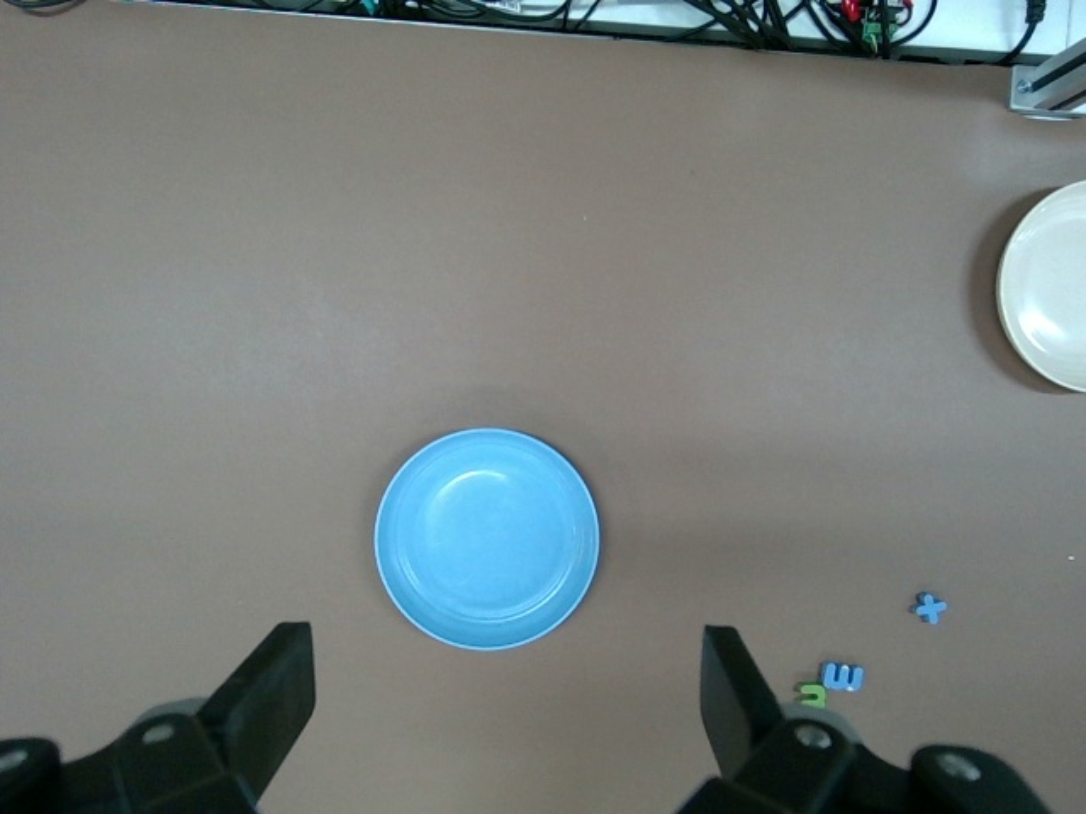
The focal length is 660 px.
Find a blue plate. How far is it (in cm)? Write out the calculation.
Location: (489, 538)
Endpoints: (374, 540), (601, 540)
Size in pixels = 601 - 374 = 227 px
Actual size ≈ 20.3 cm
Depth = focal length · actual size / size in pixels = 660 · 20.3 / 227 = 59.0 cm
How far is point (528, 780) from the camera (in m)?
0.62
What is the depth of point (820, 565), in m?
0.63
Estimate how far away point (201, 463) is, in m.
0.60
